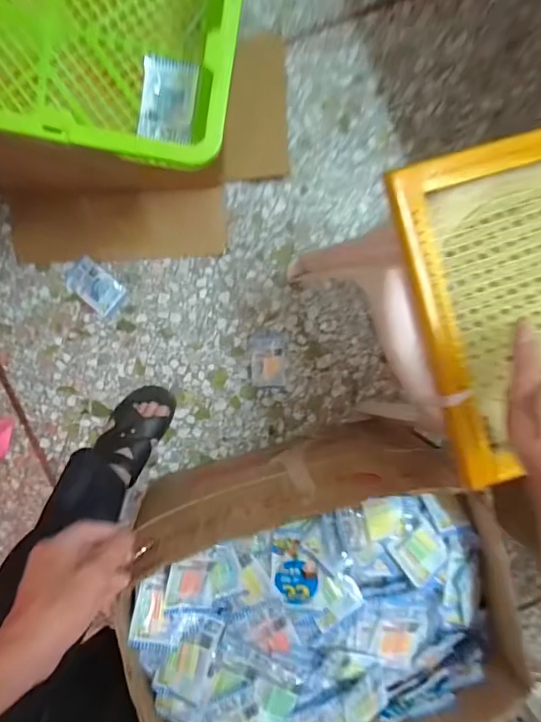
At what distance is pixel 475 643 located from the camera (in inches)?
28.36

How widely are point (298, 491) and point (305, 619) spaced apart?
16.4 centimetres

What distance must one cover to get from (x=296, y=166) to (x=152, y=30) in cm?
37.5

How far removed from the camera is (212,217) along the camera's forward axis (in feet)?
3.143

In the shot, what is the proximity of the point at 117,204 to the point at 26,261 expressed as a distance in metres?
0.201

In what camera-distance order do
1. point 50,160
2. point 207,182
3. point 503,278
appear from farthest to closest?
point 207,182 > point 50,160 > point 503,278

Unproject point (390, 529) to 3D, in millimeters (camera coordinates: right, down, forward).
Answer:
(153, 216, 636)

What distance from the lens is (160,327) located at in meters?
0.967

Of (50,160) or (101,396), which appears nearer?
(50,160)

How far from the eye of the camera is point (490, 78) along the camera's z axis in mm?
971

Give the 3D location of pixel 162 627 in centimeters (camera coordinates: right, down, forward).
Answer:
(-13.6, 33.3, 62.1)

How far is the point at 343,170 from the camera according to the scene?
96.5 centimetres

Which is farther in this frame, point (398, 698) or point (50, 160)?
point (50, 160)

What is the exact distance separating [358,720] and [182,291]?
2.437 feet

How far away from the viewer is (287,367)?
98.5 centimetres

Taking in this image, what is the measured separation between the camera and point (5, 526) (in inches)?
38.75

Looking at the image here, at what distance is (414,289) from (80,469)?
1.999 ft

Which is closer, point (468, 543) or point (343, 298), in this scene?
point (468, 543)

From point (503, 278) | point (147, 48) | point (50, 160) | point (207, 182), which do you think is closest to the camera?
point (503, 278)

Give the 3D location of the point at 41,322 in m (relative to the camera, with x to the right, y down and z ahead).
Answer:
(-0.437, -0.074, 0.944)

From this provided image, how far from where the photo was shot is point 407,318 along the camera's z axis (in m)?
0.536

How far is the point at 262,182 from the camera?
0.953 metres

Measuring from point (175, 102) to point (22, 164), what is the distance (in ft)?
1.146
